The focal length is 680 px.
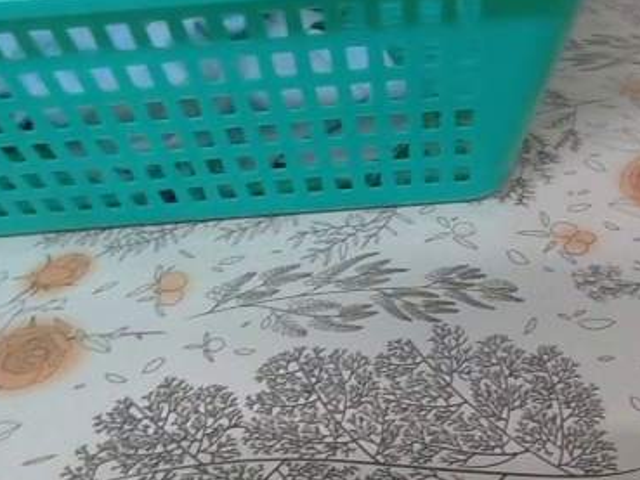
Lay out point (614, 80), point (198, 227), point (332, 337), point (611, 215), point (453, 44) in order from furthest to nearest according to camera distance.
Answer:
point (614, 80)
point (198, 227)
point (611, 215)
point (332, 337)
point (453, 44)

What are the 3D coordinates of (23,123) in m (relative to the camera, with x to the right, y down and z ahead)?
(-0.094, -0.037, 0.233)

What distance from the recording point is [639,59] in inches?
12.60

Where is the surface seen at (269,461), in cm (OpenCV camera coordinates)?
(-1.4, 6.3, 18.9)

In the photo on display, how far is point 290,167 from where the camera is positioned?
0.24 metres

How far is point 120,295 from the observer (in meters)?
0.25

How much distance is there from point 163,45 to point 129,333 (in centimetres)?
9.4

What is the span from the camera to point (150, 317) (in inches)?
9.37

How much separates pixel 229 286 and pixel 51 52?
90 mm

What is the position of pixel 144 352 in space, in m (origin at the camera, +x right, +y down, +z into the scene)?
(-0.057, 0.037, 0.227)

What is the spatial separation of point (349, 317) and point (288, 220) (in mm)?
57

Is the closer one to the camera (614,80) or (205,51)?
(205,51)

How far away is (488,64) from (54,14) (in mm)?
118

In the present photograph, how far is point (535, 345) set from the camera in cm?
20.5

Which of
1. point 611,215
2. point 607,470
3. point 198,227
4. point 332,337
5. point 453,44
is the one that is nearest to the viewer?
point 607,470

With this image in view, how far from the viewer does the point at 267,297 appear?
23.8 centimetres

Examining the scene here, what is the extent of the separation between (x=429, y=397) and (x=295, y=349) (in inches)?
1.85

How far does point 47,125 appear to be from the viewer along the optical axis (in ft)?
0.76

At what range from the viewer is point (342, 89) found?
21.6cm

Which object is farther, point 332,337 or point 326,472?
point 332,337

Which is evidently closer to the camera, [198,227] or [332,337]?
[332,337]

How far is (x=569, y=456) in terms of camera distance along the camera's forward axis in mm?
175

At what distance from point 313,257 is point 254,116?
54 millimetres
